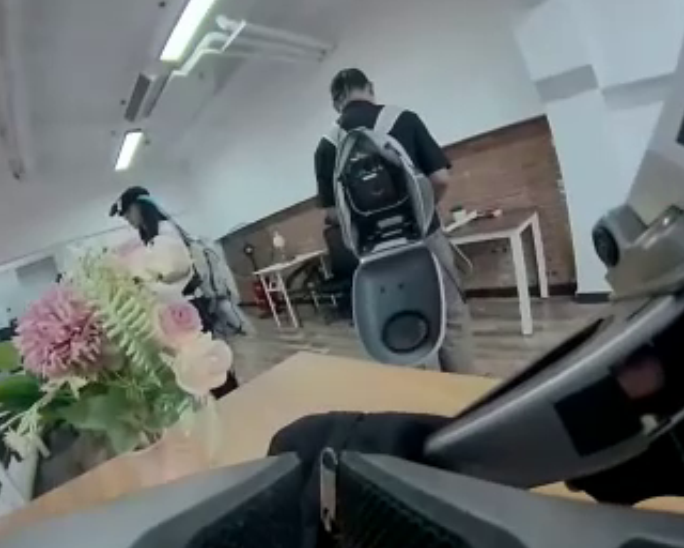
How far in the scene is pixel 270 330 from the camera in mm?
3874

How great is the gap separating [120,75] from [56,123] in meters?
1.170

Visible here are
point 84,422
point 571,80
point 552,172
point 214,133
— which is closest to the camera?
point 84,422

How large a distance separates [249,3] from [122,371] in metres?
3.438

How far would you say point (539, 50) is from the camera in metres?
1.803

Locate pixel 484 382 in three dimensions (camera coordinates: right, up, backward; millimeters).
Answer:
(209, -154, -436)

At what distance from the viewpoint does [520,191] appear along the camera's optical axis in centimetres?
242.0

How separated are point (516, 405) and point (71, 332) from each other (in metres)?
0.232

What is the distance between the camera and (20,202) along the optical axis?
136.83 inches

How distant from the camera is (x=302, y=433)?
13.8 centimetres

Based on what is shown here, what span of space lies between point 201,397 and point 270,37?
10.278ft

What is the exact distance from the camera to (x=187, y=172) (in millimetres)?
5018

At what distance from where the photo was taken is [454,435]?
0.100m

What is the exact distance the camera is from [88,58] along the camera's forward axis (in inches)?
93.00

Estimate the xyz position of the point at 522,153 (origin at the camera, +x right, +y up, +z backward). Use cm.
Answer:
(140.8, 95.0, -230.8)

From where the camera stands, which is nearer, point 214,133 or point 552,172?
point 552,172

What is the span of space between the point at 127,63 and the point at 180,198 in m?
2.479

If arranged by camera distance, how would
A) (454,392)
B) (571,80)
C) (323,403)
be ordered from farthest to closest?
(571,80)
(323,403)
(454,392)

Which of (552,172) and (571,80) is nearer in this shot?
(571,80)

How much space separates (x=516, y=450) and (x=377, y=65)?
3303mm

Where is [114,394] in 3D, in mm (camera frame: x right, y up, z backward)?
(-169, -89, -195)

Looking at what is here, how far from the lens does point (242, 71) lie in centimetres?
365.0

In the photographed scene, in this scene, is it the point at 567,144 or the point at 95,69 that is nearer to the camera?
the point at 567,144
